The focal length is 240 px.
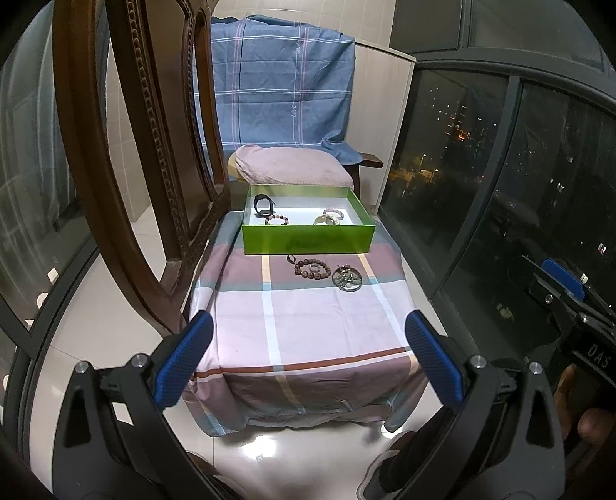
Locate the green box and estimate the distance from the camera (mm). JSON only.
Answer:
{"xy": [308, 240], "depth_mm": 479}

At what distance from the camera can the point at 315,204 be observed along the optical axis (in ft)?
2.145

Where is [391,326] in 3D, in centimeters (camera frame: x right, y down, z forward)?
(14.2, 14.0, 36.7)

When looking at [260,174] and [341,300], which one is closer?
[341,300]

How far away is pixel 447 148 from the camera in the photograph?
0.918m

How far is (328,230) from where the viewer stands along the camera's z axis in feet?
1.546

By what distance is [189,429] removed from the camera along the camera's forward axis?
0.460 meters

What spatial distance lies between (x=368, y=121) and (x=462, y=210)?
741 mm

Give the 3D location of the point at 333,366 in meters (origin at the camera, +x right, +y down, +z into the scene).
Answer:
(0.036, 0.175, 0.304)

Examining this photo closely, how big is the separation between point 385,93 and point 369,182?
592mm

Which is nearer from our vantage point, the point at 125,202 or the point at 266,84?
the point at 266,84

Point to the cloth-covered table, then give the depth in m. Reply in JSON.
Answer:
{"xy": [308, 308], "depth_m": 0.386}

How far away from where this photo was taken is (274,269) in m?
0.454

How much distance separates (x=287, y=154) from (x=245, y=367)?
73.9 cm

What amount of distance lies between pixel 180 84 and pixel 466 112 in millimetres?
1066

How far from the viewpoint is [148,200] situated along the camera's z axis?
1297mm

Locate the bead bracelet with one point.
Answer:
(312, 268)

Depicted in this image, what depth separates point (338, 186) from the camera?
641mm

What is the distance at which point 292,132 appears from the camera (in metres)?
1.153

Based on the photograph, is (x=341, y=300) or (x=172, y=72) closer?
(x=172, y=72)
